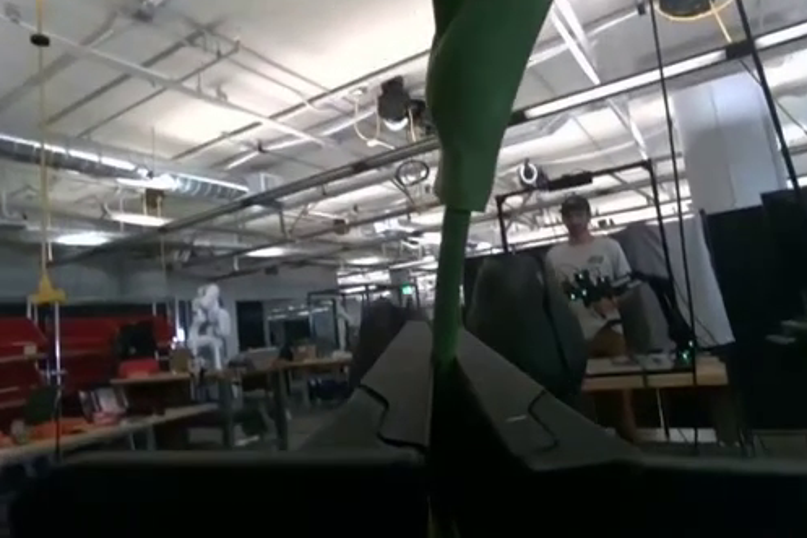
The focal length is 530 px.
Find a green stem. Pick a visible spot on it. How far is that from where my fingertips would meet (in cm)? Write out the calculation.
Where the fingertips would meet: at (440, 340), depth ~ 10.9 cm
Green stem: at (457, 216), depth ~ 9.0 cm
Forward = object depth - fingertip depth = 9.0 - 10.9 = -1.9 cm
Right of the fingertips ~ 0.1 cm
Down from the fingertips ~ -2.4 cm
Total distance = sqrt(forward**2 + right**2 + down**2) = sqrt((-1.9)**2 + 0.1**2 + (-2.4)**2) = 3.1 cm
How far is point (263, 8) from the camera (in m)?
3.481
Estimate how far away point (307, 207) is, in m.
5.459
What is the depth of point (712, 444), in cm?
200.3
